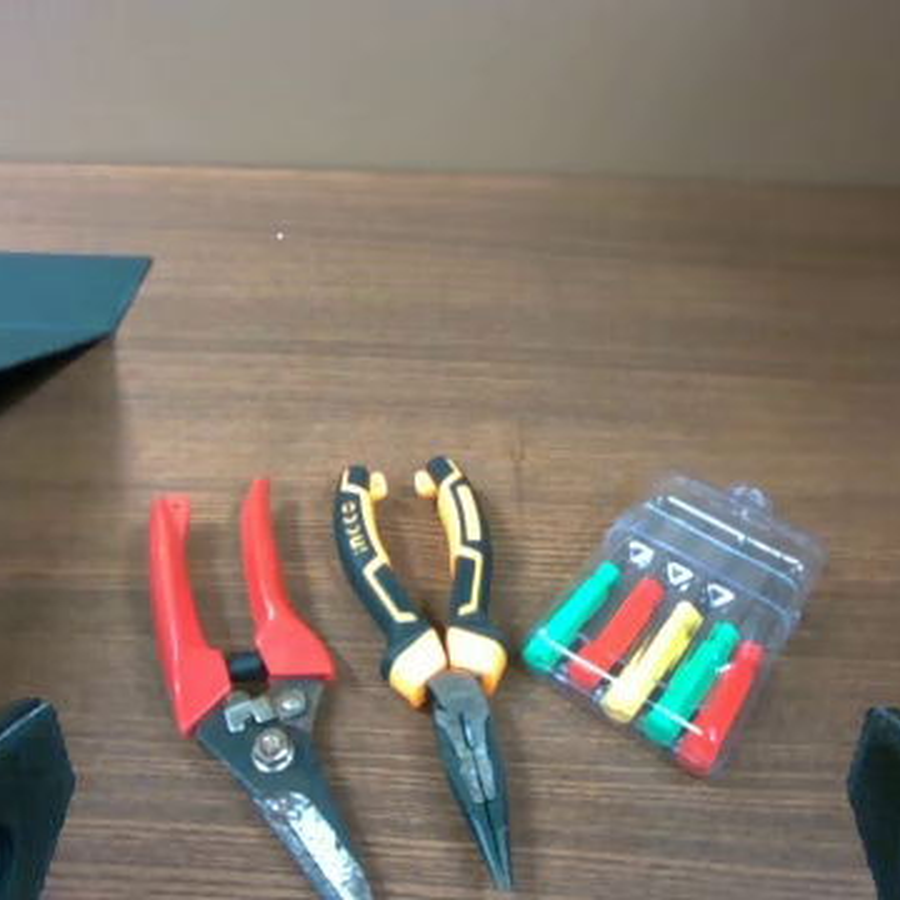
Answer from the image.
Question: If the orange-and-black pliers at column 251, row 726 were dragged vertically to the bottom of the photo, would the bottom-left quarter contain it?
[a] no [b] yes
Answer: [b] yes

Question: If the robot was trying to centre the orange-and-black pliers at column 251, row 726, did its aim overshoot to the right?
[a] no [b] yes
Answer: [b] yes

